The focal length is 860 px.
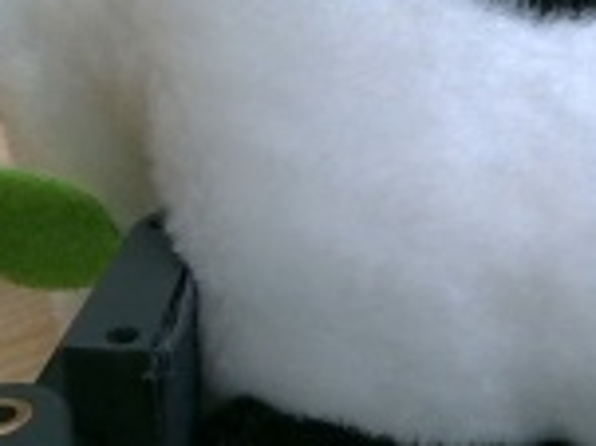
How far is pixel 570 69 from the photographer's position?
8.8cm

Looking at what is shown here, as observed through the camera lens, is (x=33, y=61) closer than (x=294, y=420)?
No

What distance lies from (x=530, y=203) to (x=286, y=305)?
2.9 cm

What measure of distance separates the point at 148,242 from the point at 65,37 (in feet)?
0.120

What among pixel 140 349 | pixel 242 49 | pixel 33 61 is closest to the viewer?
pixel 140 349

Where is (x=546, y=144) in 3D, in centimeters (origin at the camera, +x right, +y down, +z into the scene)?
(2.6, -0.8, 8.8)

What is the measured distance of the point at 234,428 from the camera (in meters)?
0.094

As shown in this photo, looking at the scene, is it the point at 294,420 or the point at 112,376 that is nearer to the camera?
the point at 112,376

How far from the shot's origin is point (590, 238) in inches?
3.48

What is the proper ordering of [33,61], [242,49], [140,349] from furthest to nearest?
[33,61] → [242,49] → [140,349]

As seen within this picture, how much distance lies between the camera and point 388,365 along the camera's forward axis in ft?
0.304

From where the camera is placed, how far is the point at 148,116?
0.334 feet

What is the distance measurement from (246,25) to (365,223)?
24 millimetres

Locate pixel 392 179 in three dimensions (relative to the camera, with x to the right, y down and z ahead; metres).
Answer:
(0.010, -0.004, 0.089)

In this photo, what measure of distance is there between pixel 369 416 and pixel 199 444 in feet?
0.062

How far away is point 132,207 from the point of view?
10.4 cm

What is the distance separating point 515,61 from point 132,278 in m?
0.045

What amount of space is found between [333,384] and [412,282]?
1.5 cm

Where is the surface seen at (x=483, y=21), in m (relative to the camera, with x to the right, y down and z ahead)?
(0.019, -0.021, 0.088)

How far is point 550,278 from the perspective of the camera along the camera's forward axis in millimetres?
89

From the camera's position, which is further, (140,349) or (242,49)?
(242,49)

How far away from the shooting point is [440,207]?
0.289ft

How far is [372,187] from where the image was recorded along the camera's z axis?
8.9cm
